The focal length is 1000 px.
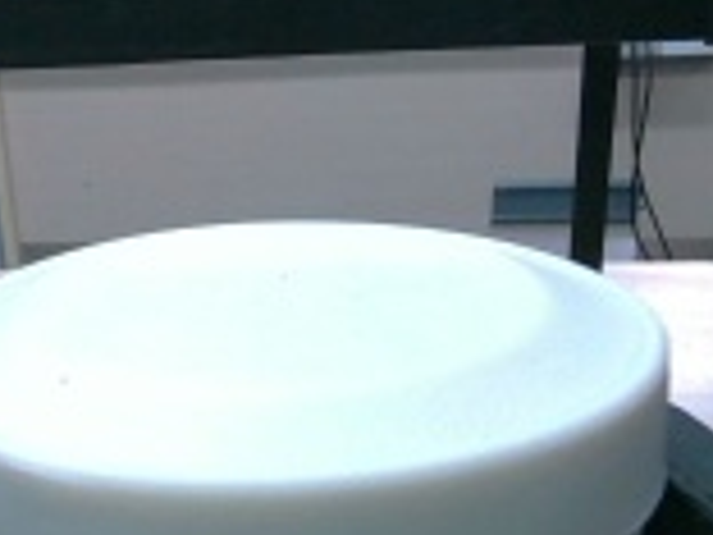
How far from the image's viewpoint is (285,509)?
5.6 cm

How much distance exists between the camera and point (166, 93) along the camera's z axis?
5.039ft

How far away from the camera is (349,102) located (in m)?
1.536

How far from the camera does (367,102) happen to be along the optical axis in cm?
153.6

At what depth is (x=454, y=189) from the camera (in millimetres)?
1580

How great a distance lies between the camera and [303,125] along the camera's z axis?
1550mm

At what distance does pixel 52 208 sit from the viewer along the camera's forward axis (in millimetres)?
1601

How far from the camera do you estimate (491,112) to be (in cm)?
154.1

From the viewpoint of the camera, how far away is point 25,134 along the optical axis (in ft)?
5.117
